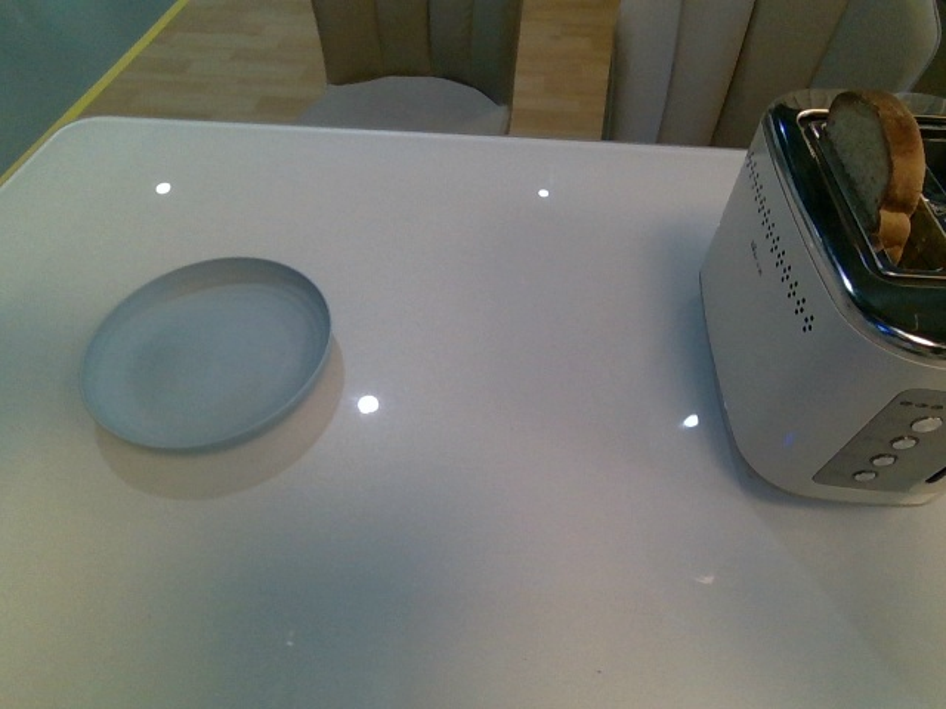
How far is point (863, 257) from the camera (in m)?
0.32
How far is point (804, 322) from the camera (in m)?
0.33
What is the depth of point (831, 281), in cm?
31.5
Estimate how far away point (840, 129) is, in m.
0.37
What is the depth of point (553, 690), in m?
0.35
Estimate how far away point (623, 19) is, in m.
0.94
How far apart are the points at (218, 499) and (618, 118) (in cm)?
93.9
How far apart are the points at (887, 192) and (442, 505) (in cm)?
34.2
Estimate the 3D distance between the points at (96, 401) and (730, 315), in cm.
49.6
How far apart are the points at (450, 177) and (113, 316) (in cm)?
39.4
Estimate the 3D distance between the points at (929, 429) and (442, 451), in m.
0.31
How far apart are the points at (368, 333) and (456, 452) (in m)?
0.14
